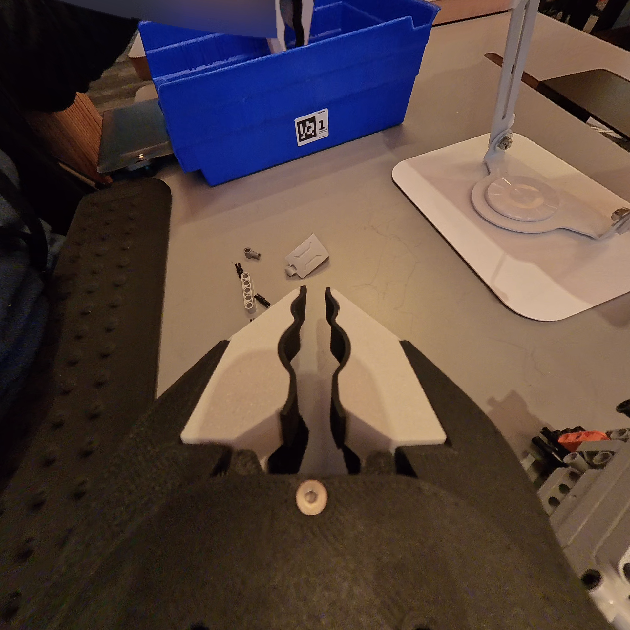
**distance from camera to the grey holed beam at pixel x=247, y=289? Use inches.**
The grey holed beam at pixel x=247, y=289 sits about 9in away.

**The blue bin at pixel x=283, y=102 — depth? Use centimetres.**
Maybe 27cm.

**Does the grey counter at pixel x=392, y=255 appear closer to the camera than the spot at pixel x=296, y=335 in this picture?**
no

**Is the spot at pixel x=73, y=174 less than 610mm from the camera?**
yes

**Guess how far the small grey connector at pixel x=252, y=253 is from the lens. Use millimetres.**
Depth: 250mm.

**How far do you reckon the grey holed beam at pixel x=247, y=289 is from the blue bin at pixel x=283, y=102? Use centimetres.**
It's about 20cm.

